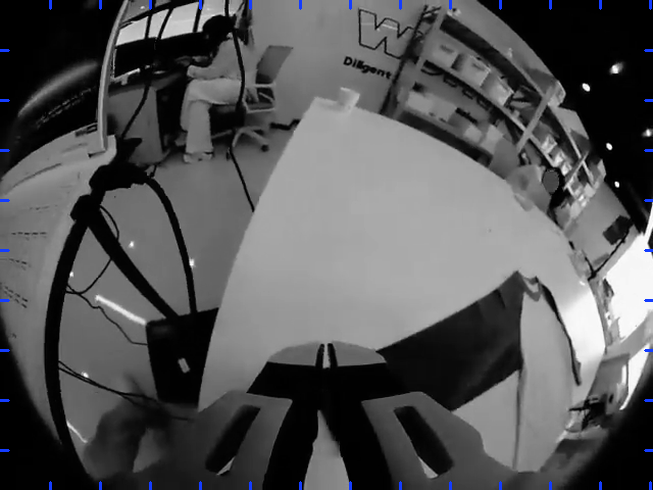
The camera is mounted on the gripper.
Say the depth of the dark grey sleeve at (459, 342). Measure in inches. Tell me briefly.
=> Around 8.2 inches.
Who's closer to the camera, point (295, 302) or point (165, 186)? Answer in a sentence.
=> It's point (295, 302).
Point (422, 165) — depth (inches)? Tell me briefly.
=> Depth: 19.8 inches.
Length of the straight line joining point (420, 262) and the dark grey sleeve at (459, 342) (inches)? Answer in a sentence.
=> They're about 4.7 inches apart.
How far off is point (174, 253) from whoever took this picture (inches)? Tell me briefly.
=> 37.4 inches from the camera.
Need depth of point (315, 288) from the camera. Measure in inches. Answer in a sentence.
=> I'd say 8.3 inches.
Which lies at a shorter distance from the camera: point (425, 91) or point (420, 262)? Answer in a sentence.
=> It's point (420, 262).
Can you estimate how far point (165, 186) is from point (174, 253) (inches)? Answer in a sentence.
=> The distance is about 25.7 inches.
